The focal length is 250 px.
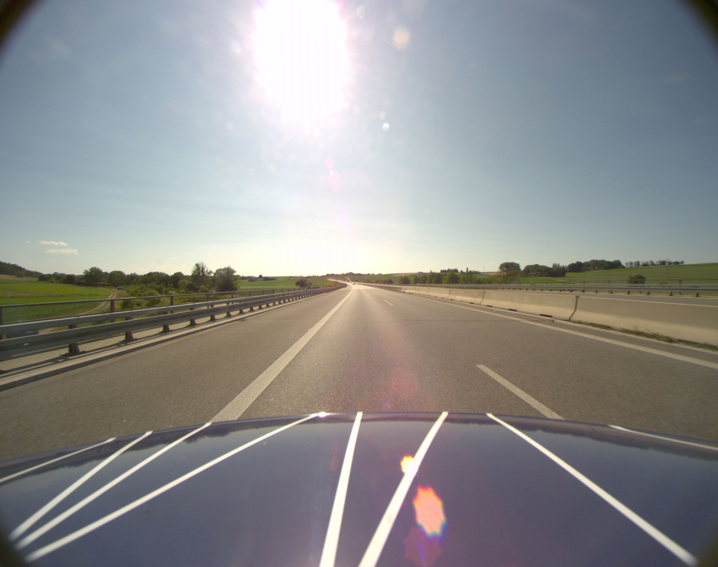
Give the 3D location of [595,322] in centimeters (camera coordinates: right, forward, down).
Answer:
(678, 726, 103)

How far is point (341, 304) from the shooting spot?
19.1 metres

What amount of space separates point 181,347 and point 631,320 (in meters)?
12.0

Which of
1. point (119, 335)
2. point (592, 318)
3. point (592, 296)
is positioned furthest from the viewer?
point (592, 296)

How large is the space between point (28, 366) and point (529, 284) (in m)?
38.4

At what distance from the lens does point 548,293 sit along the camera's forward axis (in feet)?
87.0

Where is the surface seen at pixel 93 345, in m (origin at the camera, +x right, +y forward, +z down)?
(-6.15, 5.81, 1.36)

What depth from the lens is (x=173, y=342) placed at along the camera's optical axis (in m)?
7.67

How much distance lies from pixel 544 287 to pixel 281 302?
28692 mm

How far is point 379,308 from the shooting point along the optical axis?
16183 mm

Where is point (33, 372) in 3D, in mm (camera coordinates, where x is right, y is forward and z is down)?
(-6435, 4962, 1697)

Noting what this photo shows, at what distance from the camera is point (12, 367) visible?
205 inches

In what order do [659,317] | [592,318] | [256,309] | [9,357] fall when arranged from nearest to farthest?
[9,357], [659,317], [592,318], [256,309]

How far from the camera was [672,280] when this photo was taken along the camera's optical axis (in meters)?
17.9

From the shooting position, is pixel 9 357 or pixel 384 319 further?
pixel 384 319

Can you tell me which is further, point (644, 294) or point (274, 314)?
point (644, 294)

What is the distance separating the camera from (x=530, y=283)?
3291 centimetres

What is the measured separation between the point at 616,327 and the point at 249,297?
17604mm

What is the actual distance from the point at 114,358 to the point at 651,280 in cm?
3098

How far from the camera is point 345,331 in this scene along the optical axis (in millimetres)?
8788

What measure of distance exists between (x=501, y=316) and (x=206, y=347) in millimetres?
11300

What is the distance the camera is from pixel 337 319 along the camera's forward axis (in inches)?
467

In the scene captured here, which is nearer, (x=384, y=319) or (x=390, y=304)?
(x=384, y=319)
